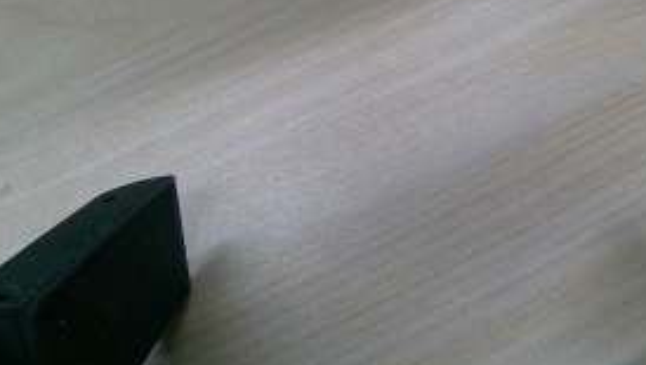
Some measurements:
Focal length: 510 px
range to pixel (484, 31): 16.1 cm
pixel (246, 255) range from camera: 14.0 cm
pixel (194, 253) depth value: 13.5 cm
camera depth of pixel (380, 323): 13.0 cm
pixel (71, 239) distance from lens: 7.9 cm
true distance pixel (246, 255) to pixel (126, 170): 4.3 cm
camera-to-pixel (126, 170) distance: 15.1 cm
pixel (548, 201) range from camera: 13.6 cm
